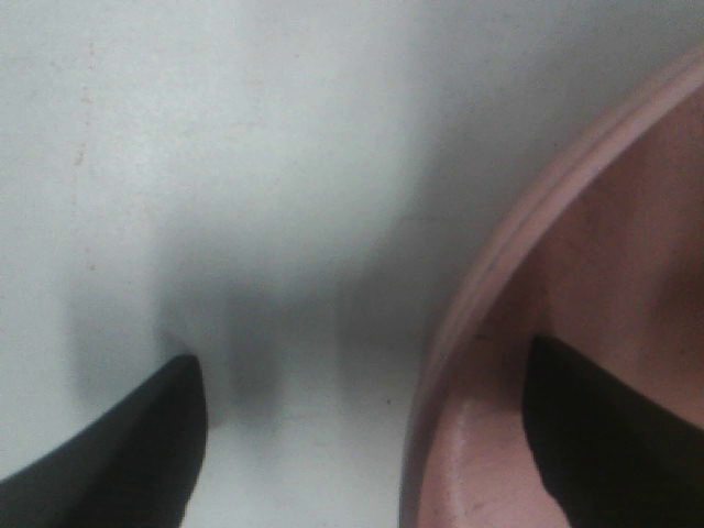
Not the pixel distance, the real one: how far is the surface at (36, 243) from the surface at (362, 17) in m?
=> The surface at (36, 243) and the surface at (362, 17) sit about 0.076 m from each other.
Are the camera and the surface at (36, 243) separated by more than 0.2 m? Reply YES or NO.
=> NO
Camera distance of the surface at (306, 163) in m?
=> The camera's distance to the surface at (306, 163) comes out to 0.107 m.
